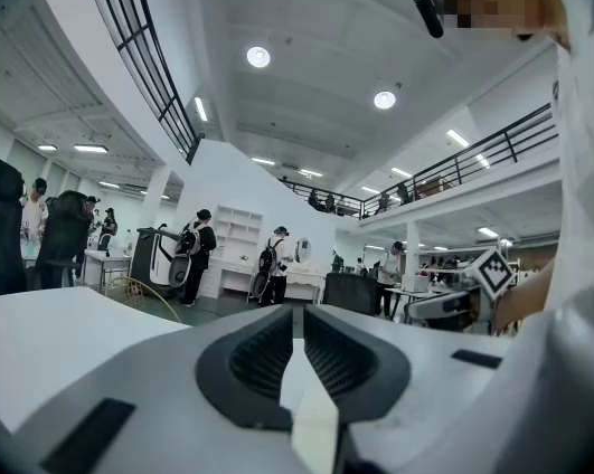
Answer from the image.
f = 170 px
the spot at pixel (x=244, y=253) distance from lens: 3.64 m
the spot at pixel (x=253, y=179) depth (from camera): 3.92 m
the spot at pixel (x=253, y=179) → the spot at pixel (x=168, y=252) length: 2.51 m
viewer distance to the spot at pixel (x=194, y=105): 4.59 m
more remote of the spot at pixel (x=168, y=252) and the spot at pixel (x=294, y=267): the spot at pixel (x=294, y=267)
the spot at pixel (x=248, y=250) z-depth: 3.67 m
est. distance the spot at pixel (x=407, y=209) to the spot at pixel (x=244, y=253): 4.27 m
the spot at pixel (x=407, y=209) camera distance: 4.01 m
